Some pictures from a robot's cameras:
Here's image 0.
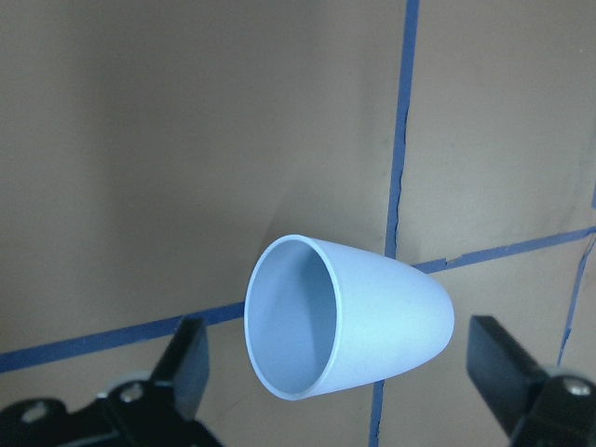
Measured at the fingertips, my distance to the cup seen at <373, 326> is 2.8 centimetres.
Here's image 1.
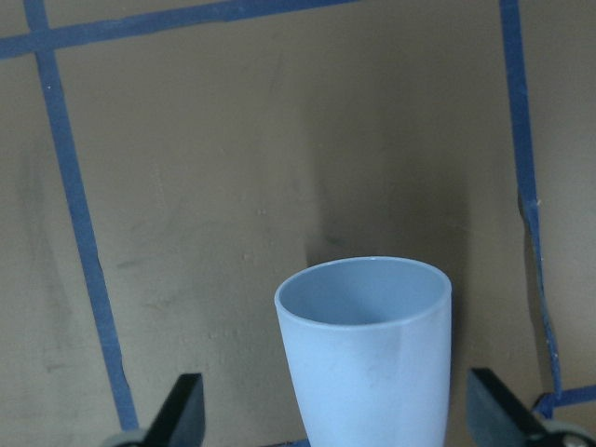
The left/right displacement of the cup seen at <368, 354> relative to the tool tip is 1.4 centimetres to the right.
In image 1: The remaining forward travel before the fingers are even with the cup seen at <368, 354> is 0.7 centimetres.
